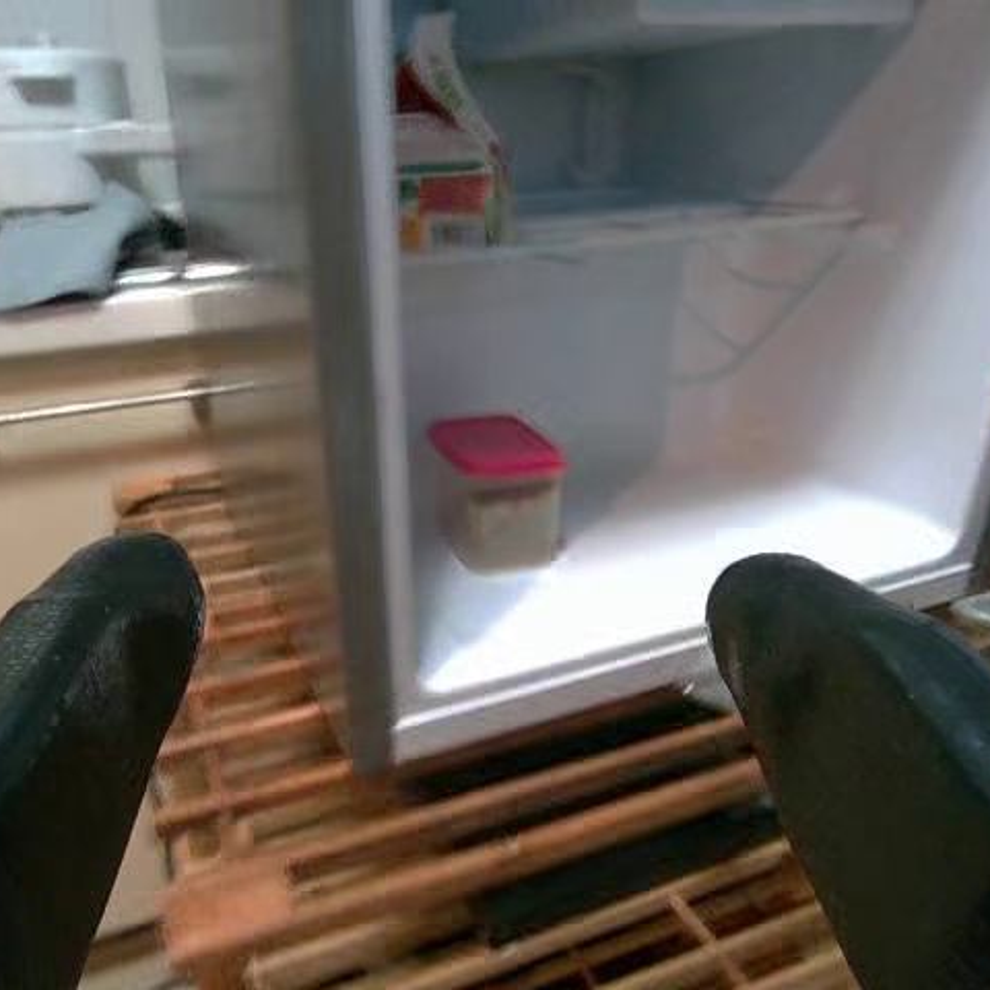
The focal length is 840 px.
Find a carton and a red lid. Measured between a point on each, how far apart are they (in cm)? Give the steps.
Carton: at (442, 168), depth ≈ 42.1 cm
Red lid: at (498, 444), depth ≈ 50.1 cm
Gap across the image ≈ 13.9 cm
Depth gap = 50.1 − 42.1 = 8.0 cm
Total distance = √(gap across the image² + depth gap²) = √(13.9² + 8.0²) = 16.0 cm
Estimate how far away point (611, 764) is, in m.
0.427
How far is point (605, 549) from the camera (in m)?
0.514
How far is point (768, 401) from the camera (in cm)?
59.8
